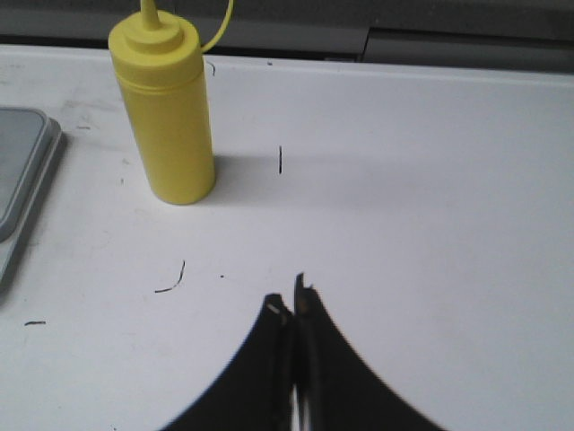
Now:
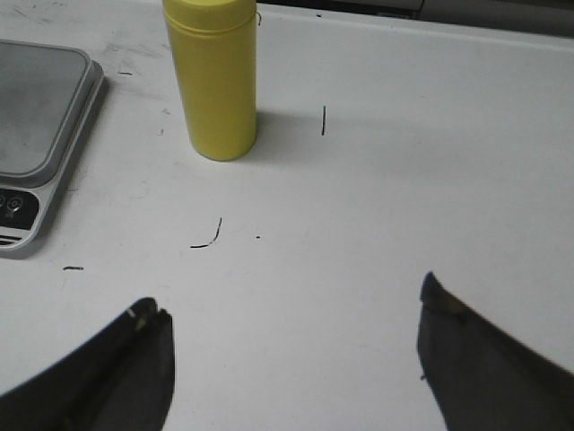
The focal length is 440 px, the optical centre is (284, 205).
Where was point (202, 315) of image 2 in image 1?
[168, 360]
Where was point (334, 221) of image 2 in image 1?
[294, 255]
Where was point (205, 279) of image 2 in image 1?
[170, 323]
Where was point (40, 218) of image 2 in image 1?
[0, 275]
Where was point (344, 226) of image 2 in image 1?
[304, 259]
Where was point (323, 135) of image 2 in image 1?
[280, 173]
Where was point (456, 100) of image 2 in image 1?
[401, 133]
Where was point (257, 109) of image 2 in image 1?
[215, 154]
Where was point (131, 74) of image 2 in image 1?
[89, 128]
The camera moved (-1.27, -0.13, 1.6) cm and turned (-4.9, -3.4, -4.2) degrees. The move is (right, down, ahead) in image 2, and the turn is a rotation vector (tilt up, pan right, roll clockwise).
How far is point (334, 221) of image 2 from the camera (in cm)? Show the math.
Match in image 1: (294, 255)
Lens distortion: small
Corrected for the turn = (294, 255) rotated by (4.9, 3.4, 4.2) degrees = (318, 219)
Disparity in x = 318 - 334 = -16 px
Pixels from centre = 318 - 284 = 34 px
Depth = (focal length * move right - pixels from centre * move ahead) / disparity = (440 * (-1.27) - 34 * 1.6) / (-16) = (-558.8 - 54.4) / (-16) = -613.2 / (-16) = 38.3 cm
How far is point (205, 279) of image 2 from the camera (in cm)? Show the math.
Match in image 1: (170, 323)
Lens distortion: small
Corrected for the turn = (170, 323) rotated by (4.9, 3.4, 4.2) degrees = (193, 275)
Disparity in x = 193 - 205 = -12 px
Pixels from centre = 193 - 284 = -91 px
Depth = (focal length * move right - pixels from centre * move ahead) / disparity = (440 * (-1.27) - (-91) * 1.6) / (-12) = (-558.8 - (-145.6)) / (-12) = -413.2 / (-12) = 34.4 cm
